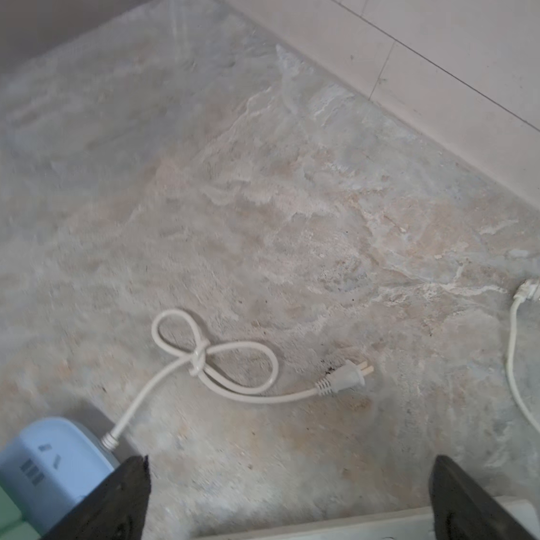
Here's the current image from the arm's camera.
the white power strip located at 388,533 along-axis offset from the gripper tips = 9 centimeters
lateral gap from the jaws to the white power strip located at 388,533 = right by 8 centimeters
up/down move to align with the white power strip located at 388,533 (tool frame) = down by 19 centimeters
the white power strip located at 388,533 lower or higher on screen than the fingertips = lower
